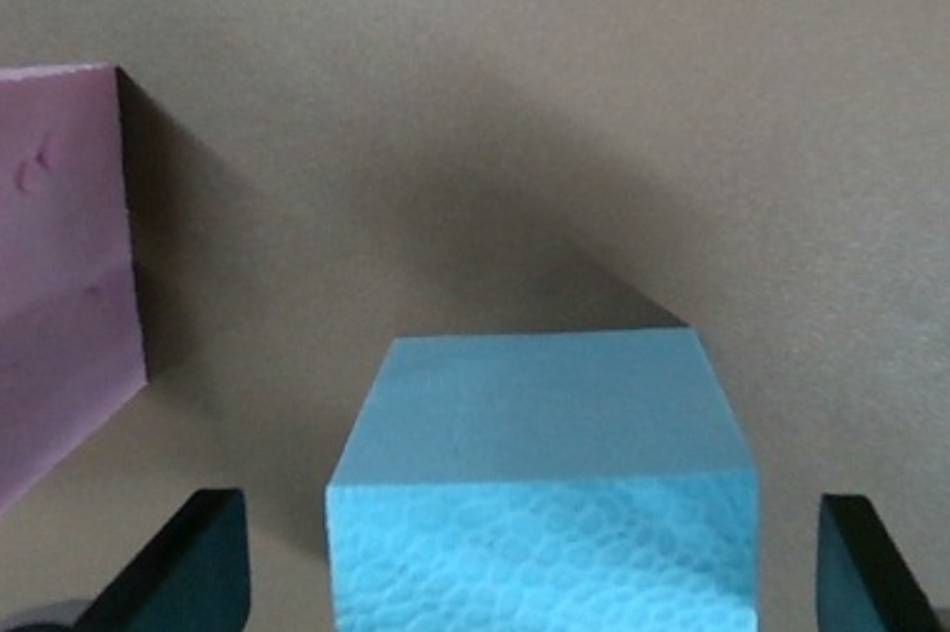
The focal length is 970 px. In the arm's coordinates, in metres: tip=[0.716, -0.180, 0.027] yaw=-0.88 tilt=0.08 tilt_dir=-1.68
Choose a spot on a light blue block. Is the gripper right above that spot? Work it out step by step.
Light blue block: pixel (543, 495)
Going straight down, the gripper lands at: (531, 549)
Error right in the image ≈ 0.003 m
Error up in the image ≈ 0.024 m
Image right, in the arm's axes = (cos(yaw), sin(yaw)) = (cos(-0.88), sin(-0.88)) = (0.637, -0.771)
Image up, in the arm's axes = (-sin(yaw), cos(yaw)) = (0.771, 0.637)
Move = error right × image right + error up × image up = 0.003 × (0.637, -0.771) + 0.024 × (0.771, 0.637) = (0.020, 0.013) m
New position = tip + move = (0.716, -0.180) + (0.020, 0.013) = (0.736, -0.167) m
Length of the move = √(0.020² + 0.013²) = 0.024 m
Lined up (within 0.02 m)? 0.024 ≥ 0.02, so no
